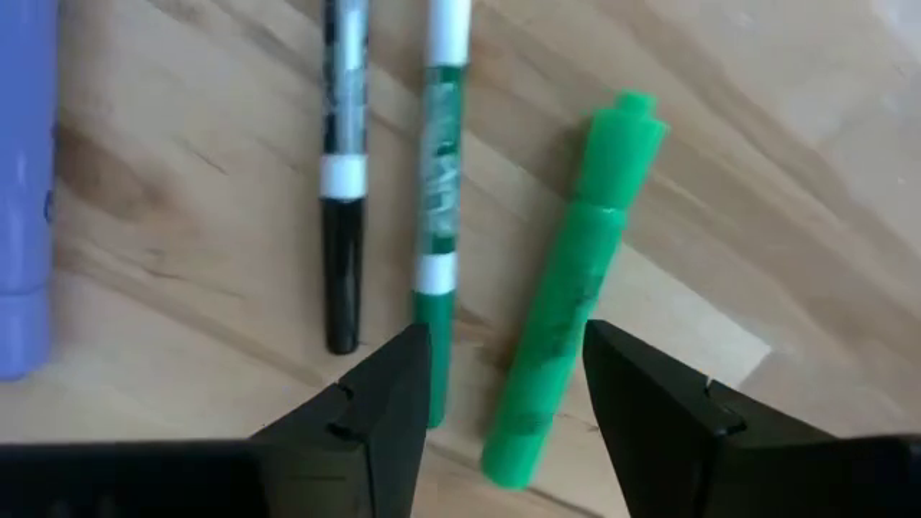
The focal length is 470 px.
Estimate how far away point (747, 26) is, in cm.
12.9
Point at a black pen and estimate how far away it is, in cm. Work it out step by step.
Location: (343, 180)
Edges: (321, 176), (366, 177)
Apparent size = sqrt((366 - 321)^2 + (177 - 176)^2) = 45 px
True size ≈ 1.1 cm
Depth = focal length * true size / apparent size = 470 * 1.1 / 45 = 11.5 cm
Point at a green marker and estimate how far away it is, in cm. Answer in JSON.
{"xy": [628, 131], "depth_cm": 11.4}
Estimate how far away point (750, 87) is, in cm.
13.4
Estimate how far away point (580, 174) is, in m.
0.125
